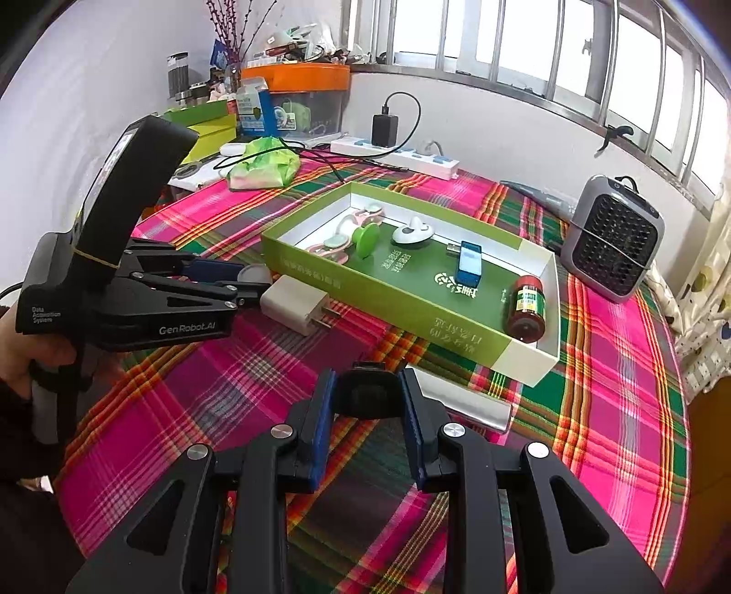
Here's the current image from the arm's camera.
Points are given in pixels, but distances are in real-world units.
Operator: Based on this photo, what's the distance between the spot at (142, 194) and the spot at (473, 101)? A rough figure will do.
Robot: 70 centimetres
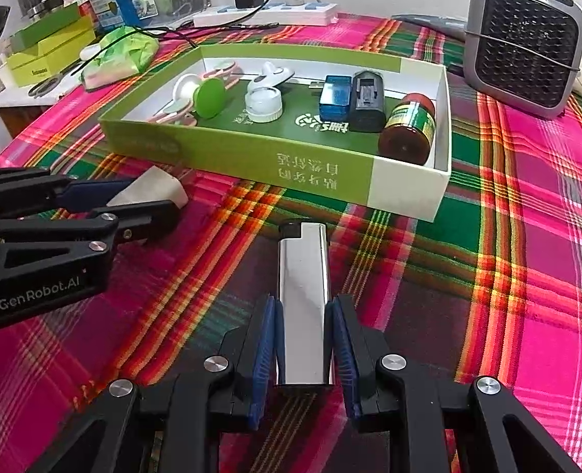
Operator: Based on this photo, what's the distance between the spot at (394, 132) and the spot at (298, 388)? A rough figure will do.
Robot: 14 centimetres
